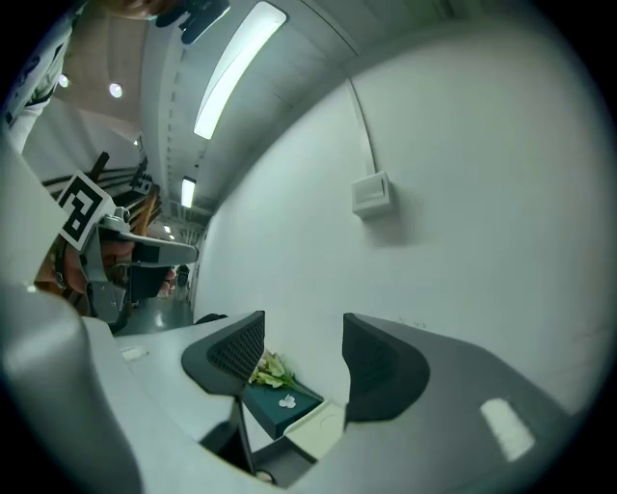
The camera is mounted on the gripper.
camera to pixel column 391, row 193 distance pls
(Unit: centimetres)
28.5 centimetres
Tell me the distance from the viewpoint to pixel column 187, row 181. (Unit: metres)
1.635 metres
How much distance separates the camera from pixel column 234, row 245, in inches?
40.2 inches
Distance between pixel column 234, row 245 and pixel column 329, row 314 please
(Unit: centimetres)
91.5 centimetres
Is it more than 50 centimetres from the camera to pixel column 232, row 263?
Yes
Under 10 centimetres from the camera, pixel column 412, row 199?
No
